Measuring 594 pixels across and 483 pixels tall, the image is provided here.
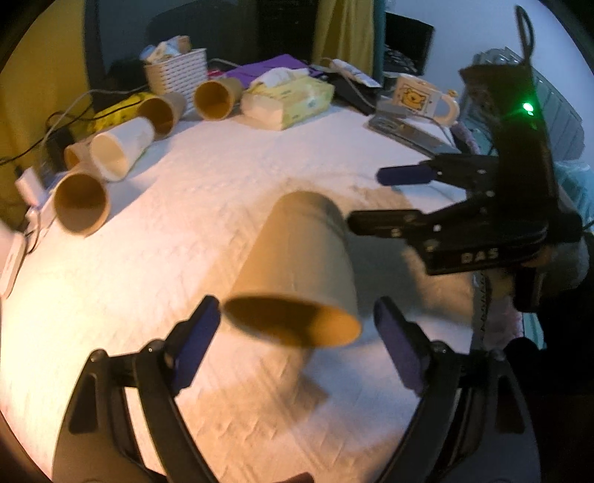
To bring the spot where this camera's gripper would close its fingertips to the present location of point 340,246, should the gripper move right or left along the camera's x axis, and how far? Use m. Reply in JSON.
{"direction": "right", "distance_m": 0.026}

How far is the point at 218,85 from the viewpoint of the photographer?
0.924 feet

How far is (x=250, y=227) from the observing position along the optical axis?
191 millimetres

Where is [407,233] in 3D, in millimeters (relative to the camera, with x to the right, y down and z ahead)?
(66, -4, 123)

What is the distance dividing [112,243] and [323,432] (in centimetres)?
23.8

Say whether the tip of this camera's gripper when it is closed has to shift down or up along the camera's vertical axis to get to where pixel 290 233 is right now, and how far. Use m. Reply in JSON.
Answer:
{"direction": "up", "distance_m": 0.038}

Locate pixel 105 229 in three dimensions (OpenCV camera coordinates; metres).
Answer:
(-0.201, -0.012, 0.179)

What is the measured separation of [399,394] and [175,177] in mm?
293

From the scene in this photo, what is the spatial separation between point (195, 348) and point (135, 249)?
0.141 metres

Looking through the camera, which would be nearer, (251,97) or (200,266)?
(200,266)

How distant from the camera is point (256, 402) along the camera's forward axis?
0.112m

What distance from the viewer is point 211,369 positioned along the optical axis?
0.122 meters

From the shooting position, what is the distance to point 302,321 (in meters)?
0.143

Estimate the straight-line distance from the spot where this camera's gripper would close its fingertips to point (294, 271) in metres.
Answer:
0.038

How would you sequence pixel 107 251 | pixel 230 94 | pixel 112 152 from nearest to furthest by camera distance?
1. pixel 107 251
2. pixel 112 152
3. pixel 230 94

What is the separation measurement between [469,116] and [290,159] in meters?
2.096

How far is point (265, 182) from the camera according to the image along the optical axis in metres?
0.225

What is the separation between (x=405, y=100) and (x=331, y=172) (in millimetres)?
284

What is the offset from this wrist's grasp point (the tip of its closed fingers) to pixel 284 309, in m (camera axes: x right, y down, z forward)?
(-0.007, 0.012, 0.018)

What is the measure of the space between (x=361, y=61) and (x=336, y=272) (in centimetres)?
109.4

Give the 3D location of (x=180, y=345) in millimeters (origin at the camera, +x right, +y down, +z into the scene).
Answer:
(-44, 40, 72)

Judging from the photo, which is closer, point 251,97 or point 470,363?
point 470,363

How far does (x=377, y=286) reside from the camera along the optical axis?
6.49 inches

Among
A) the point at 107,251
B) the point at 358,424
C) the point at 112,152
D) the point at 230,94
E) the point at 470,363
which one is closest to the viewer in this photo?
the point at 470,363

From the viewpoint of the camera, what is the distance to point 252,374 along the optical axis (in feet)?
0.403

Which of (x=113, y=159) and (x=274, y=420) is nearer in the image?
(x=274, y=420)

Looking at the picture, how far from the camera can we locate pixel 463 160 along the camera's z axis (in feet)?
0.482
